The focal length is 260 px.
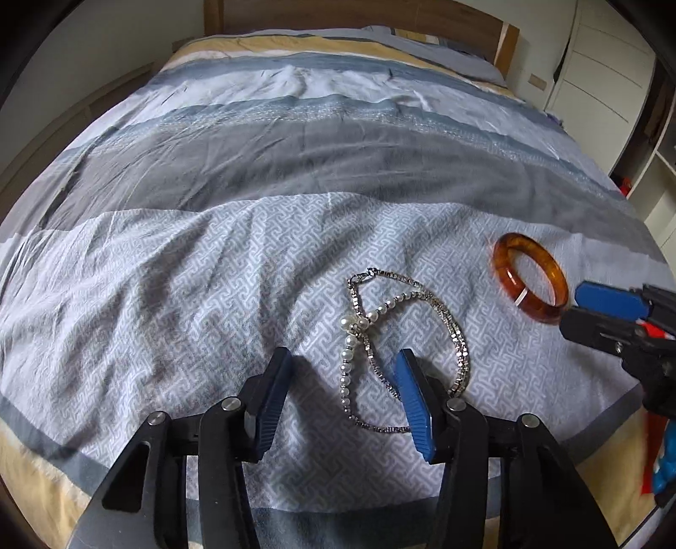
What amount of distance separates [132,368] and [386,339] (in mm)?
130

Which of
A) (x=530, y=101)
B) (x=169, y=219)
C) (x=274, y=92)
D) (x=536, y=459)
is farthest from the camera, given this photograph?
(x=530, y=101)

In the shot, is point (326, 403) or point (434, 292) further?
point (434, 292)

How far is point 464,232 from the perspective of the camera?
6.61 inches

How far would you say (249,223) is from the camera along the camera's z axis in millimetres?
151

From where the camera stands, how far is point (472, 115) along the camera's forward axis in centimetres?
38.8

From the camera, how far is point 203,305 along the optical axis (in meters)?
0.119

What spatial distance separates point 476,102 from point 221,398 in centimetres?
74.7

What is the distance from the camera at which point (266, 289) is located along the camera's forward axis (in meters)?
0.127

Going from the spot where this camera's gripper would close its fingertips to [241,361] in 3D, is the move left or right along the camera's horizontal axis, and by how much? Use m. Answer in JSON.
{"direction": "left", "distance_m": 0.046}

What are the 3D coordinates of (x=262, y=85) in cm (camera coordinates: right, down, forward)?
(-15.0, -37.3, 35.4)

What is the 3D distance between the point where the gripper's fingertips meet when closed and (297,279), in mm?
46

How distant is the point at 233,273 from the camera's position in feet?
0.429

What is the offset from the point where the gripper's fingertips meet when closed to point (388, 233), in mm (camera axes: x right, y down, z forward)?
(28, -68, 26)

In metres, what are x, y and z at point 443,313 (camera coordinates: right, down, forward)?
(0.053, 0.014, 0.131)

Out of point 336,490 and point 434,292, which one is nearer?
point 336,490

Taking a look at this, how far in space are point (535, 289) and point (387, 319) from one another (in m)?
0.120

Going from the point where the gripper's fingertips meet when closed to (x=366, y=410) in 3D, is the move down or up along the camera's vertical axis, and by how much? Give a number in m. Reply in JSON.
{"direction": "down", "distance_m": 0.018}

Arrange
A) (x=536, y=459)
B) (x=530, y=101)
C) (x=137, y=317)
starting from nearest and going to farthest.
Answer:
(x=536, y=459)
(x=137, y=317)
(x=530, y=101)

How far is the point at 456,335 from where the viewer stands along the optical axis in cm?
12.5

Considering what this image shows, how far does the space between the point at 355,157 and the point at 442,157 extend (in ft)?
0.319

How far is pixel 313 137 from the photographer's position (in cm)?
22.0

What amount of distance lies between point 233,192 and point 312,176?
0.060m

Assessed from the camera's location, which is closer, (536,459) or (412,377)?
(536,459)

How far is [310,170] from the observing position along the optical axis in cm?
18.8

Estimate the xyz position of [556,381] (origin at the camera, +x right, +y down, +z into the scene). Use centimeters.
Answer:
(13.2, 5.8, 11.4)

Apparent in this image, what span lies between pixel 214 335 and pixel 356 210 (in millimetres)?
114
